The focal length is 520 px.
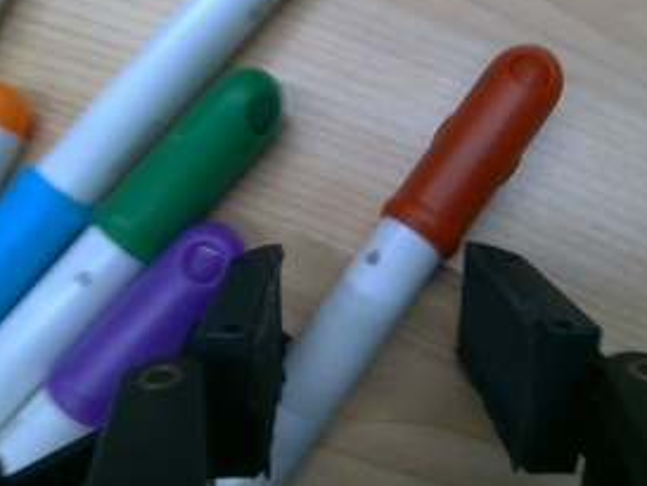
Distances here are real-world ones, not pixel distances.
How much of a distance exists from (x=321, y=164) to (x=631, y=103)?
0.229 ft

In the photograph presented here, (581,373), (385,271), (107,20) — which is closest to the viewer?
(581,373)

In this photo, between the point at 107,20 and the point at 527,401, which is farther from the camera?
the point at 107,20

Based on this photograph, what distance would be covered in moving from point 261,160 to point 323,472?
70 mm

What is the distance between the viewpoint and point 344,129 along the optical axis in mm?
118

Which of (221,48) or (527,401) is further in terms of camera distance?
(221,48)

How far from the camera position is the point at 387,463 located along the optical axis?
0.350 feet

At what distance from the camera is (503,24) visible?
11.8cm

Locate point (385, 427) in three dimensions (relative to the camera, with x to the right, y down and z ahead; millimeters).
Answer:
(13, 39, 108)

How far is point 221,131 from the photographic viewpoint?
104 millimetres

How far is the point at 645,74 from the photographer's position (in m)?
0.113

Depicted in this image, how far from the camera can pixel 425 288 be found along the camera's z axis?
111mm

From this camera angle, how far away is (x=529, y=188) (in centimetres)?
11.2

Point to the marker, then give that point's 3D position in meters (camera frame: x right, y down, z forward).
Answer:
(472, 143), at (0.029, -0.020, 0.101)

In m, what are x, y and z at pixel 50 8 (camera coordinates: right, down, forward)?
(-0.068, -0.059, 0.130)

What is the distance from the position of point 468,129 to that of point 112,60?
8.6 cm

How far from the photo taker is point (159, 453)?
0.174 ft
